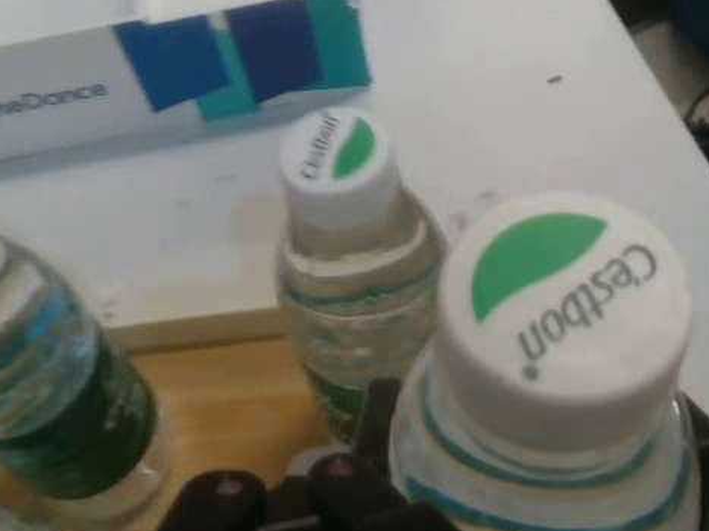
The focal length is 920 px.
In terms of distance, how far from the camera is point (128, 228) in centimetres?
48.3

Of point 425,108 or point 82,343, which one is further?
point 425,108

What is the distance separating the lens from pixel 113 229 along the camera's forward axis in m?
0.484

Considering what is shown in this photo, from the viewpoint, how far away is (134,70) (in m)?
0.486

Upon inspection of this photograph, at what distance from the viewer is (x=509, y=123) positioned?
1.599 feet

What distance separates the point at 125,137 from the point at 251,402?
0.608ft

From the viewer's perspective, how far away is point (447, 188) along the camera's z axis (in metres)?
0.470

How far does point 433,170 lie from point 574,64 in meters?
0.103

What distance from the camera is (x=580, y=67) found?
50.2 centimetres

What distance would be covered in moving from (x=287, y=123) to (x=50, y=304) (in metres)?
0.230

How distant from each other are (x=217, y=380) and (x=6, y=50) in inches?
7.83

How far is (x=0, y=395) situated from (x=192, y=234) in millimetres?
184

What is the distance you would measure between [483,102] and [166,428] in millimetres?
243

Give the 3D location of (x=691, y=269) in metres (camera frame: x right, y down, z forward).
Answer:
(0.156, 0.002, 0.429)

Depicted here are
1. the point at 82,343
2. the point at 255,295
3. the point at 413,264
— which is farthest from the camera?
the point at 255,295

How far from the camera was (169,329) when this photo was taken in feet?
1.456

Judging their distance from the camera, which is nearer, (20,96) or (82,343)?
(82,343)

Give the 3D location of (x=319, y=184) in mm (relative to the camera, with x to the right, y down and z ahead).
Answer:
(-10, -22, 250)

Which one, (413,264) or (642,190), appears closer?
(413,264)

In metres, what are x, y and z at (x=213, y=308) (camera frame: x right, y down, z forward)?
(-0.069, 0.021, 0.451)

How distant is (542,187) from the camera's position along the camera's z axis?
0.462 meters

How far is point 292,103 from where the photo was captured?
1.688 ft

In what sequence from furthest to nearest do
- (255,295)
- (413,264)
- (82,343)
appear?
(255,295) → (82,343) → (413,264)
